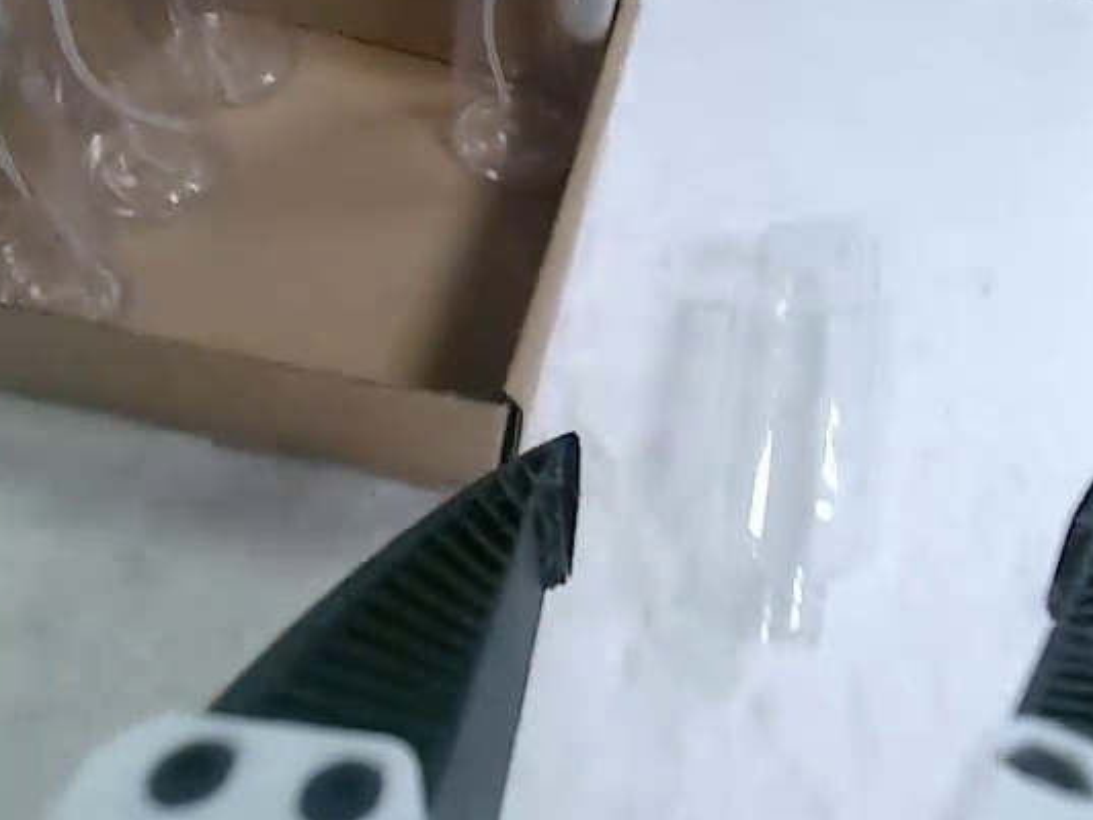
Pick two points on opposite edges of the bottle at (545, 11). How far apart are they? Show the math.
True span ~ 4.7 cm
Opposite edges: (455, 7), (613, 14)
Span in the image = sqrt((613 - 455)**2 + (14 - 7)**2) = 158 px
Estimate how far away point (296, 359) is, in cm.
24.4
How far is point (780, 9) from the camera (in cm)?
37.9
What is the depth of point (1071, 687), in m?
0.085
